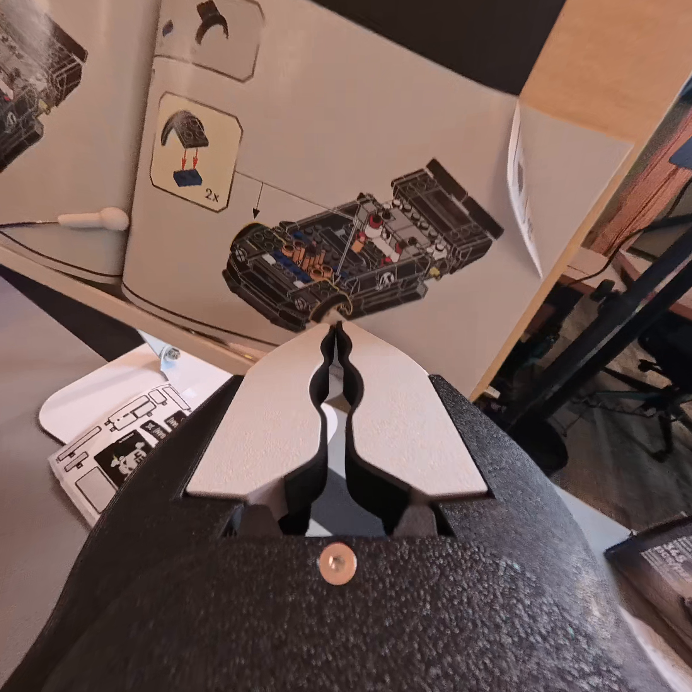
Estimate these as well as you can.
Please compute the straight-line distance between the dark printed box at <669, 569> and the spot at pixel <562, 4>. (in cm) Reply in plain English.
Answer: Straight line: 39.0 centimeters.
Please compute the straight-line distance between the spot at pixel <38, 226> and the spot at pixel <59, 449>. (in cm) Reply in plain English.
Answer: Straight line: 18.5 centimeters.
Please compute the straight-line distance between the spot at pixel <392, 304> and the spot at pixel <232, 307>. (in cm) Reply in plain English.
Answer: Straight line: 7.1 centimeters.
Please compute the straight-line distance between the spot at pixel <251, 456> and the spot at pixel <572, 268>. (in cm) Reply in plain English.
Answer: Straight line: 156.7 centimeters.
